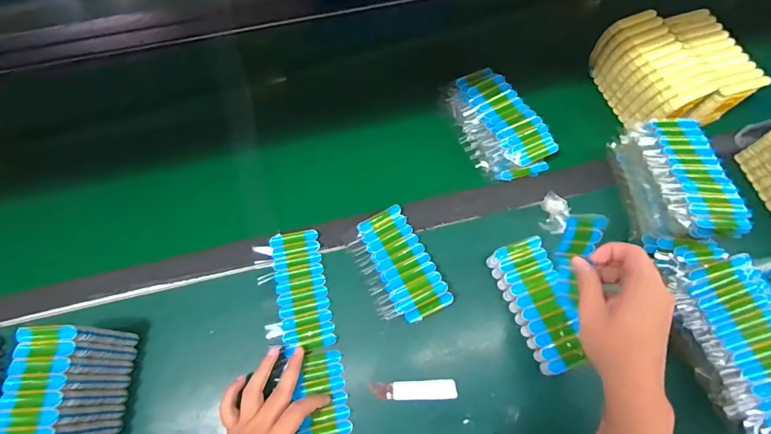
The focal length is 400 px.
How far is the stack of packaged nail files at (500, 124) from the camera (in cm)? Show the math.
Edges: (464, 75), (533, 175)
Actual span parallel to the image plane: about 18.0 cm
Span in the image = sqrt((533 - 464)^2 + (175 - 75)^2) = 121 px
Depth = focal length * actual span / span in the image = 400 * 18.0 / 121 = 59.5 cm
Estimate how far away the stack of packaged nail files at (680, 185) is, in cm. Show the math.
Edges: (609, 145), (750, 229)
Actual span parallel to the image plane: about 21.6 cm
Span in the image = sqrt((750 - 609)^2 + (229 - 145)^2) = 164 px
Depth = focal length * actual span / span in the image = 400 * 21.6 / 164 = 52.7 cm
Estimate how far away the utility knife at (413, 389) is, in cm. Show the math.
Edges: (372, 392), (456, 389)
Actual span parallel to the image plane: about 9.9 cm
Span in the image = sqrt((456 - 372)^2 + (392 - 389)^2) = 84 px
Depth = focal length * actual span / span in the image = 400 * 9.9 / 84 = 47.1 cm
